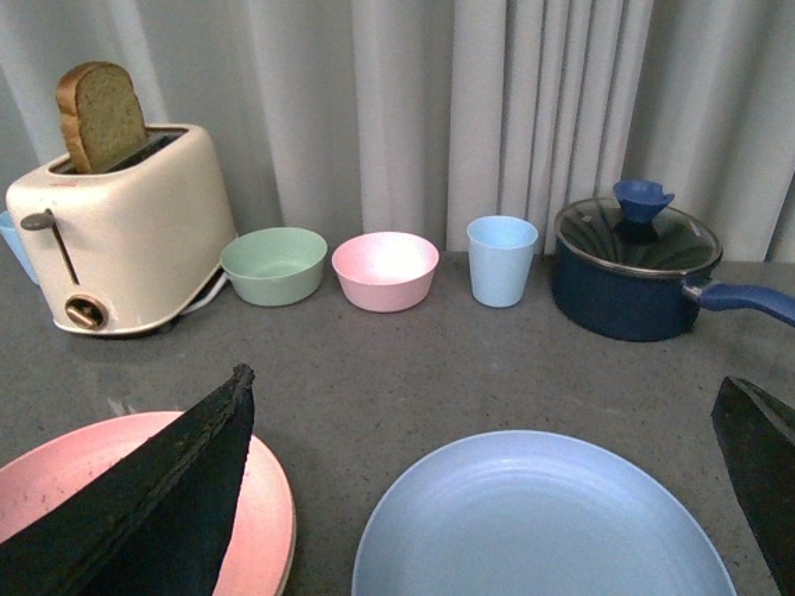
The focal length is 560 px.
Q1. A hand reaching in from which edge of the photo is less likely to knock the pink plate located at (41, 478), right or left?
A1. Right

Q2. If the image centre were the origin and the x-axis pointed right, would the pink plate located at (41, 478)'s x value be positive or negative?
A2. Negative

